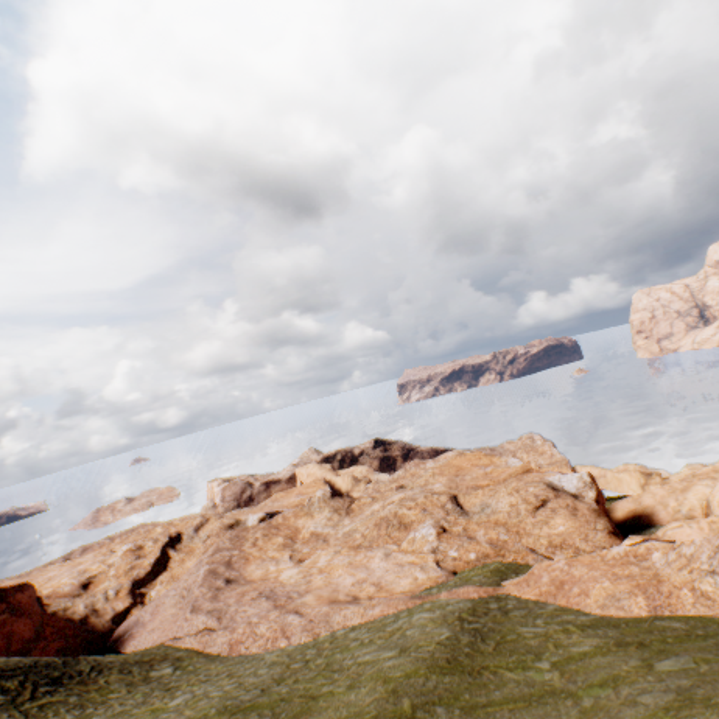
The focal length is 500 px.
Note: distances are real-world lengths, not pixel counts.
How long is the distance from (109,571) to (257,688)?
48.9 m

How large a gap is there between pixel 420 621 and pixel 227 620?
56.8 feet

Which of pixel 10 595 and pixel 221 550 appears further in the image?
pixel 221 550

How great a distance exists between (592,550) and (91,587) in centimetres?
5420

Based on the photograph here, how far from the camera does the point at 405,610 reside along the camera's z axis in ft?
95.9

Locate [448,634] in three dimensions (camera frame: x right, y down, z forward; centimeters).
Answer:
(412, 1215, 2283)

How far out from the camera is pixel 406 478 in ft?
227

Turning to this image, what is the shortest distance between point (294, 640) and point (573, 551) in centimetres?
2122

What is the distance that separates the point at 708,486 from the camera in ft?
145

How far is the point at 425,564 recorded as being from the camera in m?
37.8

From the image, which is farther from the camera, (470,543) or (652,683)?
(470,543)

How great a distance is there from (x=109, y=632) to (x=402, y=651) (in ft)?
127

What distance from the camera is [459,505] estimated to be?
4726 centimetres

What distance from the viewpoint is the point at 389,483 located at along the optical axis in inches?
2741

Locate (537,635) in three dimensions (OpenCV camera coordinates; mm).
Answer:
(7553, 11499, 21169)

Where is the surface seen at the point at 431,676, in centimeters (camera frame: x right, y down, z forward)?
(269, 1116, 1837)

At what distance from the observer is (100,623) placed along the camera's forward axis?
165 ft

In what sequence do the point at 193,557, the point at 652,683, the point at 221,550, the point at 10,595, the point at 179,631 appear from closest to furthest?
the point at 652,683 < the point at 179,631 < the point at 10,595 < the point at 221,550 < the point at 193,557

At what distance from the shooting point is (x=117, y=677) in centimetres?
2913

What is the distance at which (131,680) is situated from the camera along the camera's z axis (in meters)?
29.0

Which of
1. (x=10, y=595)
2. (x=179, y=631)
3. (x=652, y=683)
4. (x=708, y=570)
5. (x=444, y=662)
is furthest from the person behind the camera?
(x=10, y=595)

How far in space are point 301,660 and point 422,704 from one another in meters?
11.2
